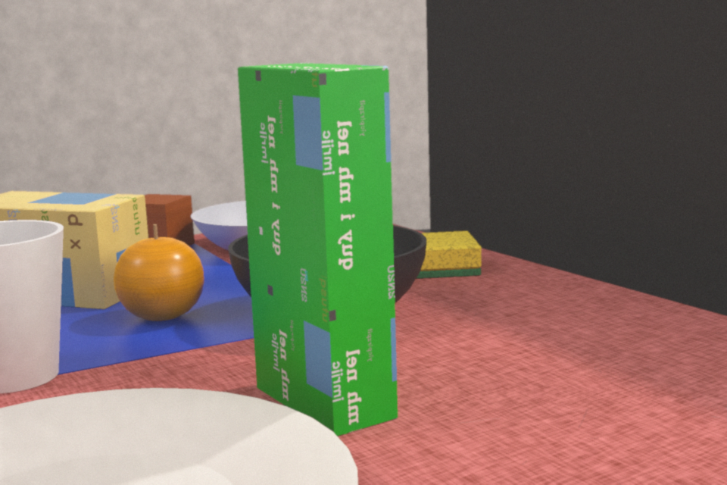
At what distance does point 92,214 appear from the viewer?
2.288 ft

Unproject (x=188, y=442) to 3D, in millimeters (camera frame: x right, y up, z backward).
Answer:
(-84, -96, -464)

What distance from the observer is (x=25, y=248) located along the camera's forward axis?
535 millimetres

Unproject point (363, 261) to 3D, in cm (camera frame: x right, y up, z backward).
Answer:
(0.0, -0.9, -47.3)

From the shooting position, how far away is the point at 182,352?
0.617m

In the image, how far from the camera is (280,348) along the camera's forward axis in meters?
0.517

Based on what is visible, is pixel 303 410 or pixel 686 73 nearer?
pixel 303 410

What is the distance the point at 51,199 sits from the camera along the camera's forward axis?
750mm

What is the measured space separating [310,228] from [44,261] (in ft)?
0.570

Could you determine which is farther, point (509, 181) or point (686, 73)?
point (509, 181)

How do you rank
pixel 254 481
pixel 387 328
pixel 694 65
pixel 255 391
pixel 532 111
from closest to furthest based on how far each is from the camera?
pixel 254 481, pixel 387 328, pixel 255 391, pixel 694 65, pixel 532 111

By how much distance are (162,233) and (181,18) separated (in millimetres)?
3176

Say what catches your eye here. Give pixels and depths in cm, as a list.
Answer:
- box (321, 239): 46.3 cm

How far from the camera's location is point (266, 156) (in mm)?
497

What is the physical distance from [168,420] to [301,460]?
3.44 inches

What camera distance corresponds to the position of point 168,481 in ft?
1.420

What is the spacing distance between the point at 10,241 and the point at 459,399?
290 millimetres

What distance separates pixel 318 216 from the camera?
46.2cm
